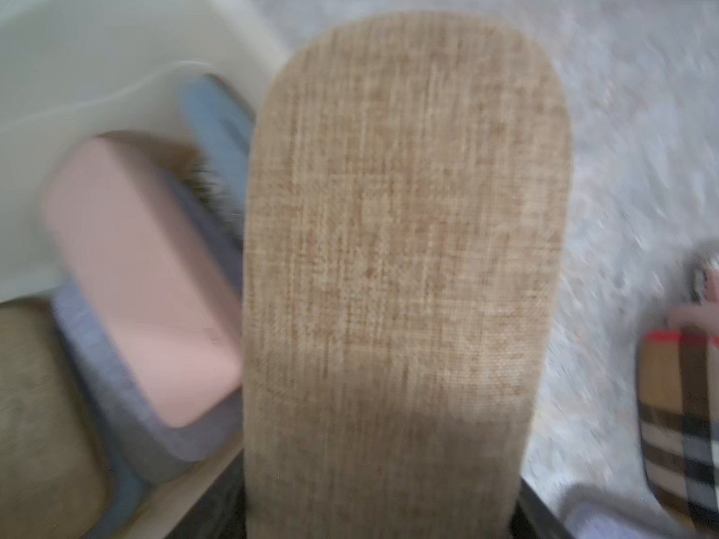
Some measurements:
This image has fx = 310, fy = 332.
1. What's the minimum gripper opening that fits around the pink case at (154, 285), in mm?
74
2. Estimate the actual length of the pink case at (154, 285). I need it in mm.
163
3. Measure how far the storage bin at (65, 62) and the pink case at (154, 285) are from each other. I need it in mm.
114
